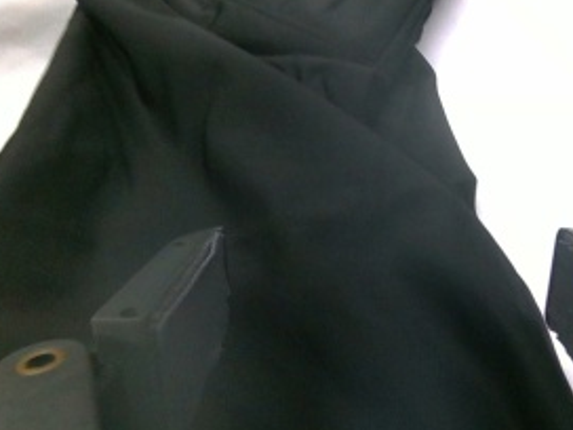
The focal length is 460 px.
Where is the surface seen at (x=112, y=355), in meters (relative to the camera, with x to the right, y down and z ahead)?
(-0.023, 0.019, 0.065)

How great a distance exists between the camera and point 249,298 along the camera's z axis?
152 mm

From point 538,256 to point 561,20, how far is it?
12.5 cm

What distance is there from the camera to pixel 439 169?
169mm

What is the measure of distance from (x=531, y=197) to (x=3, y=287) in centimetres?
18.5

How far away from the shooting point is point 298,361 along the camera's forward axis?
13.3 cm

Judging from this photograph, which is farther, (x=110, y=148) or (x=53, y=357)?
(x=110, y=148)

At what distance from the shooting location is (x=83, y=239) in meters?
0.19

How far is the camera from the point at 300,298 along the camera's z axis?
5.82 inches

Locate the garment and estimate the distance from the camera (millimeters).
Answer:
(323, 184), 171 millimeters

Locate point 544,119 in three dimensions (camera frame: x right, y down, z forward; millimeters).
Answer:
(96, -36, 160)

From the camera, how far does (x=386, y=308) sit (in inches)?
5.35

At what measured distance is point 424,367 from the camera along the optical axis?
12.0cm

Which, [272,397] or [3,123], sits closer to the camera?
[272,397]

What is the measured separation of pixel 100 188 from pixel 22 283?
0.151ft

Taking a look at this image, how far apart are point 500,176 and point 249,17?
0.14m

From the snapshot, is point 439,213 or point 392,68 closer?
point 439,213

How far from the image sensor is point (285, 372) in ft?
0.43
